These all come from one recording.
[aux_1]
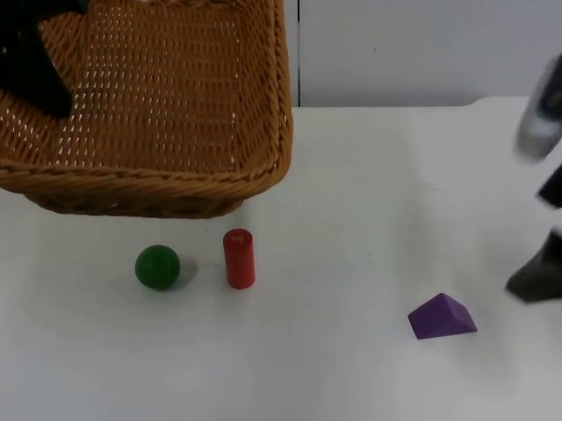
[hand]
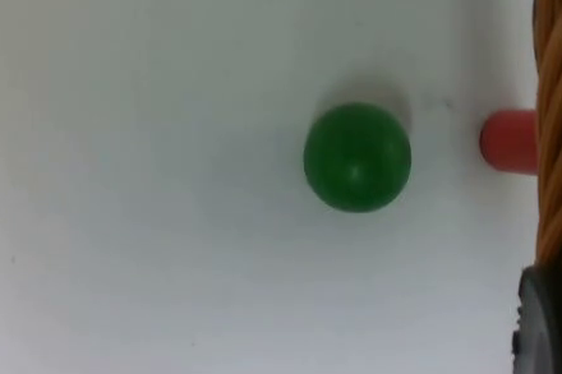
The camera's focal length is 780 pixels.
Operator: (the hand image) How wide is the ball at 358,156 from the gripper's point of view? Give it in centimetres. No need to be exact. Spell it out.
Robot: Four centimetres
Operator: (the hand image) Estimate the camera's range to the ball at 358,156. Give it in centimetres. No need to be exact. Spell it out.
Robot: Thirty centimetres
